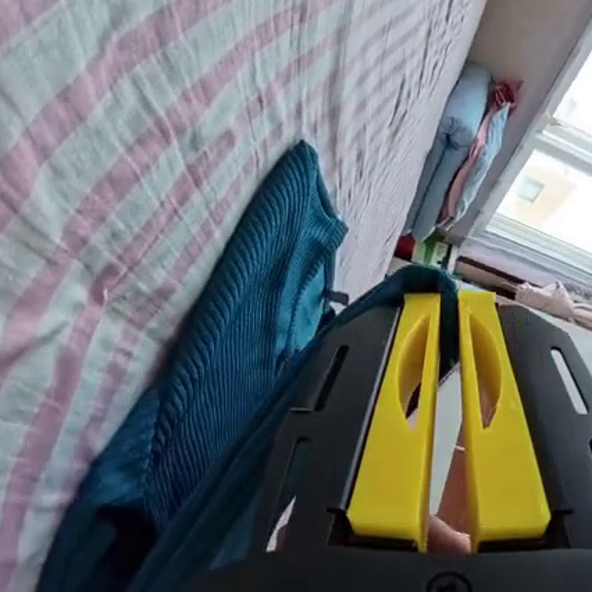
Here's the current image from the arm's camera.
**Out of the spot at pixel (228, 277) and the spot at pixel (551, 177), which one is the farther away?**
the spot at pixel (551, 177)

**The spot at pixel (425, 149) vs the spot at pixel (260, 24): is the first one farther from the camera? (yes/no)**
yes

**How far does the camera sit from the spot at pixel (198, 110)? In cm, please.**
16.7 centimeters

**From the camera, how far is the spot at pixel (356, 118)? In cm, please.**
38.6 centimeters

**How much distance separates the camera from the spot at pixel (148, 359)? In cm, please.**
21.4 centimeters

